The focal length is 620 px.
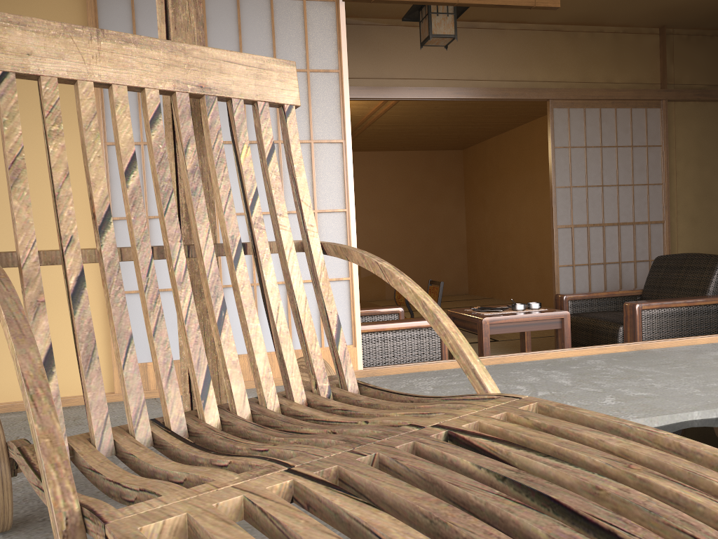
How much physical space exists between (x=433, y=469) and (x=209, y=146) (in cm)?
81

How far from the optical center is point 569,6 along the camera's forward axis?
428cm

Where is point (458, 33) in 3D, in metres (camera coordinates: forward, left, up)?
(4.47, -0.72, 1.78)

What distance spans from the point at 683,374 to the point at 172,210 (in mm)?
2082

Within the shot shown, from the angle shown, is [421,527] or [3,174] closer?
[421,527]

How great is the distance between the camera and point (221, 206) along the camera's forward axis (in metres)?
1.19

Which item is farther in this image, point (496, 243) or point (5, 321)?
point (496, 243)

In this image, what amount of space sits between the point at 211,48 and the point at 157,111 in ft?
0.60

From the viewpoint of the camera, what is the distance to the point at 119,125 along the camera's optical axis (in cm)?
110

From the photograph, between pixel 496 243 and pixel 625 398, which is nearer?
pixel 625 398

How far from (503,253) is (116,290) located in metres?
8.86

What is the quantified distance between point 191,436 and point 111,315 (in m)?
0.24

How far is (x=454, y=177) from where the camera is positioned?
422 inches

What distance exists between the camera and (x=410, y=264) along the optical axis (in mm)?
10616

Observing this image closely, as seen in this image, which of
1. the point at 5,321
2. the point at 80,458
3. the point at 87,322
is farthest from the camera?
the point at 87,322

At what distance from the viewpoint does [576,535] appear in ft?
1.77

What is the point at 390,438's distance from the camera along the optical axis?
767 millimetres

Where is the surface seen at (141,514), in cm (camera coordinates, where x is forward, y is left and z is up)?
(58, 20, -22)

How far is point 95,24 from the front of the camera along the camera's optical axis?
2.34 metres

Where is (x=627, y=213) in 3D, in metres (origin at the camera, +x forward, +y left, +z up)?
(5.32, -2.30, 0.58)

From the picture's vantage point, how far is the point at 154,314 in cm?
105

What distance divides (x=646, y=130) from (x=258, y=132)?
171 inches

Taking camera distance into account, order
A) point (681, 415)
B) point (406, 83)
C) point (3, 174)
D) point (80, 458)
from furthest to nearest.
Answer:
1. point (406, 83)
2. point (3, 174)
3. point (681, 415)
4. point (80, 458)
